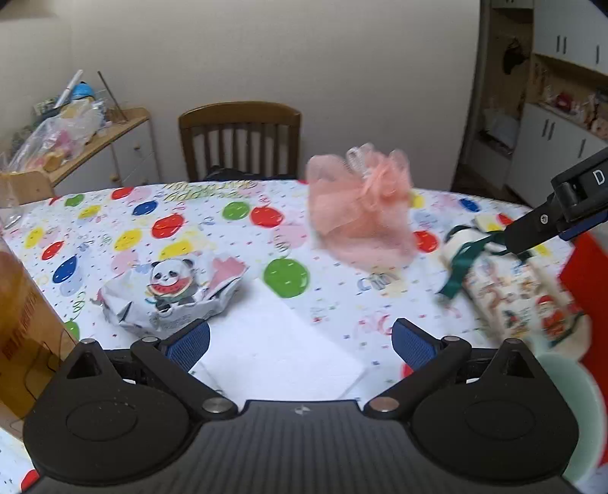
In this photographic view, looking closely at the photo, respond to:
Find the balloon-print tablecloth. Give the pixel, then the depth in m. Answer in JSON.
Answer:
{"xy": [189, 227], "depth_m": 0.326}

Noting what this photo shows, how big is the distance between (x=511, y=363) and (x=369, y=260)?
0.713 feet

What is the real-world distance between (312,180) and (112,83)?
3.440 ft

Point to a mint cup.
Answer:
[570, 398]

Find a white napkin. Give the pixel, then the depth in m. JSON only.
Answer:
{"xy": [281, 349], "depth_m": 0.206}

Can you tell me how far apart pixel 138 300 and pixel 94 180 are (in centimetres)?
60.8

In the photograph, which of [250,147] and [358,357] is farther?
[250,147]

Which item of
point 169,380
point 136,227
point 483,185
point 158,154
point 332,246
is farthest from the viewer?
point 483,185

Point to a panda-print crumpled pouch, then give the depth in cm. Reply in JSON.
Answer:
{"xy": [171, 296], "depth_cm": 21.4}

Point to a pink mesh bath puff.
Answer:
(361, 212)

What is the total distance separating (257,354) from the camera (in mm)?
202

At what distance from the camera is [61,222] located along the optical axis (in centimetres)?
33.9

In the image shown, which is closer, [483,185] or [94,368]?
[94,368]

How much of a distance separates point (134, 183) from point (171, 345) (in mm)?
920

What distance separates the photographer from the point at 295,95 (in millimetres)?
910

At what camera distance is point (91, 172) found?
0.57 metres

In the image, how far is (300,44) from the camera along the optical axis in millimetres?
789

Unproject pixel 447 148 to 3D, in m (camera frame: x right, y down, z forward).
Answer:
(0.637, -0.459, 1.062)

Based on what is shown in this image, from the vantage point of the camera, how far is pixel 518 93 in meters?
1.75

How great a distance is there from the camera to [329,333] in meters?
0.22

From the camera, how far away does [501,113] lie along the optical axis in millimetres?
2019

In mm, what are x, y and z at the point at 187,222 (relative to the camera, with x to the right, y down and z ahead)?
(-142, -39, 335)
